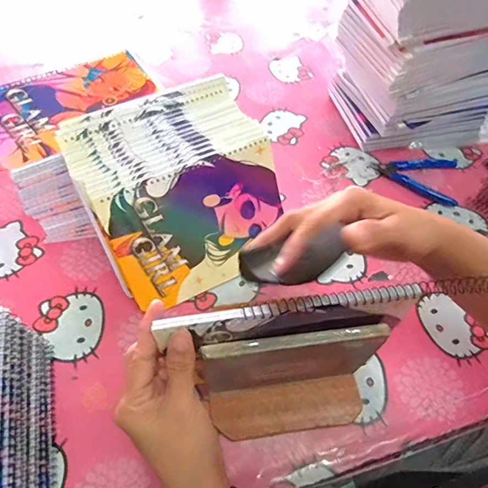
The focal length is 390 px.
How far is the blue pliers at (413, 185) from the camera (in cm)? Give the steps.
Edge pixels: (378, 164), (455, 168)
Physical span across the line of sight: about 11.0 cm
Span in the image = sqrt((455 - 378)^2 + (168 - 164)^2) = 77 px
Distance = focal length * physical span / span in the image = 390 * 11.0 / 77 = 55.7 cm
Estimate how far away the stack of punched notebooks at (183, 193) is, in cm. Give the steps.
Edge pixels: (165, 90), (230, 304)
Physical span across the line of sight: about 26.1 cm
Span in the image = sqrt((230 - 165)^2 + (304 - 90)^2) = 224 px
Distance = focal length * physical span / span in the image = 390 * 26.1 / 224 = 45.4 cm
